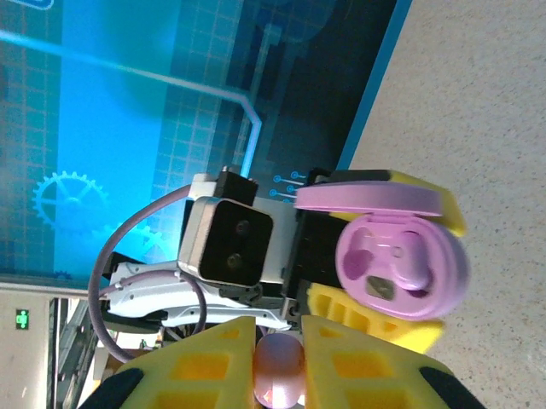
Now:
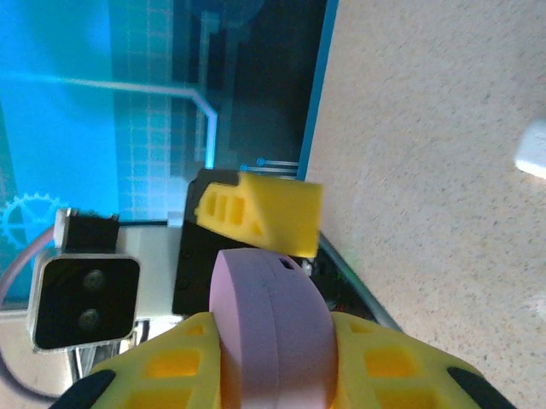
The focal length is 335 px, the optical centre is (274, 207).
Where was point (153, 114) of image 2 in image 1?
[202, 113]
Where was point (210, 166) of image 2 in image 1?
[246, 171]
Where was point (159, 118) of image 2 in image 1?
[207, 117]
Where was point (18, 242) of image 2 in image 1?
[47, 217]
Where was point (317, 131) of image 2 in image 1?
[358, 154]
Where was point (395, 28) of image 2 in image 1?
[461, 68]
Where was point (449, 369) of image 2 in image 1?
on the gripper
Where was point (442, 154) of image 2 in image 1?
[500, 196]
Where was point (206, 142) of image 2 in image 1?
[246, 148]
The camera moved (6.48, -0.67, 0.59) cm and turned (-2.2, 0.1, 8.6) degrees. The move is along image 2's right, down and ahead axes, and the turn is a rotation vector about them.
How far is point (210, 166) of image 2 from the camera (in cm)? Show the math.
Same point in image 1: (246, 171)
Lens distortion: small
Without the rotation = (246, 171) rotated by (2.2, -0.1, -8.6) degrees = (239, 163)
Disparity in x = 239 - 210 = 29 px
Pixels from centre = 239 - 274 = -35 px
Depth = (focal length × move right - pixels from centre × move ahead) / disparity = (335 × 6.48 - (-35) × 0.59) / 29 = (2170.8 - (-20.65)) / 29 = 2191.45 / 29 = 75.6 cm
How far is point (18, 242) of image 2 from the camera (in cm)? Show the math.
Same point in image 1: (47, 217)
Lens distortion: small
Without the rotation = (47, 217) rotated by (2.2, -0.1, -8.6) degrees = (50, 238)
Disparity in x = 50 - 18 = 32 px
Pixels from centre = 50 - 274 = -224 px
Depth = (focal length × move right - pixels from centre × move ahead) / disparity = (335 × 6.48 - (-224) × 0.59) / 32 = (2170.8 - (-132.16)) / 32 = 2302.96 / 32 = 72.0 cm
